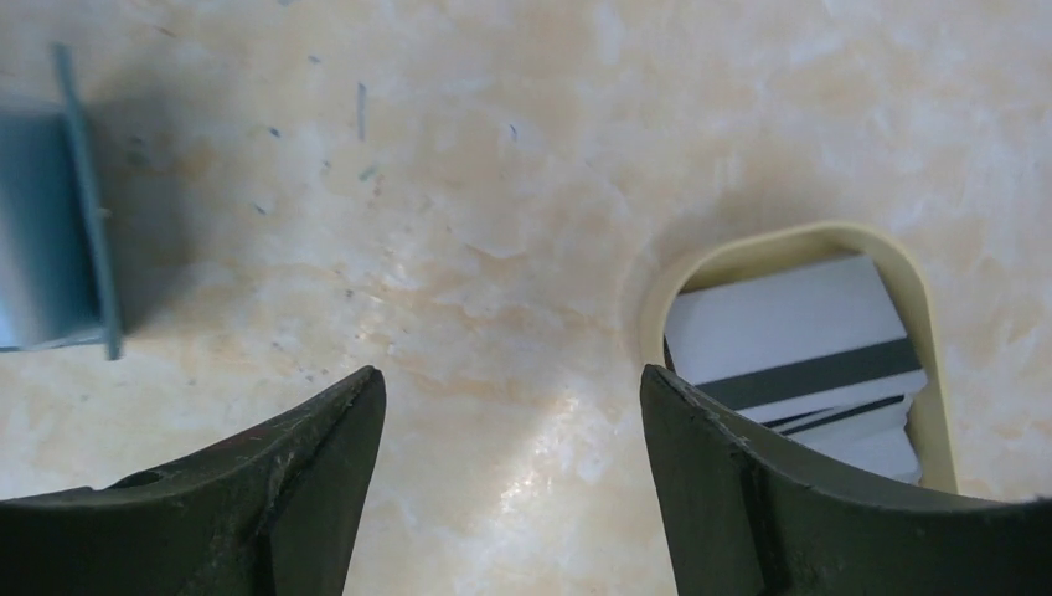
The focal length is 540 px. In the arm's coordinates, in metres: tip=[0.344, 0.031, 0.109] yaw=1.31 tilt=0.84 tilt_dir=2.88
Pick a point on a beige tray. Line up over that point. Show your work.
Beige tray: pixel (747, 260)
Where the gripper would land: (515, 341)
Gap right in the image ~ 0.102 m
Gap up in the image ~ 0.037 m
Image right, in the arm's axes = (cos(yaw), sin(yaw)) = (cos(1.31), sin(1.31)) = (0.258, 0.966)
Image up, in the arm's axes = (-sin(yaw), cos(yaw)) = (-0.966, 0.258)
Move = gap right * image right + gap up * image up = 0.102 * (0.258, 0.966) + 0.037 * (-0.966, 0.258) = (-0.009, 0.108) m
New position = tip + move = (0.344, 0.031) + (-0.009, 0.108) = (0.335, 0.139) m
Distance to move = sqrt((-0.009)**2 + 0.108**2) = 0.108 m
Lined up to begin with (within 0.02 m)? 0.108 >= 0.02, so no
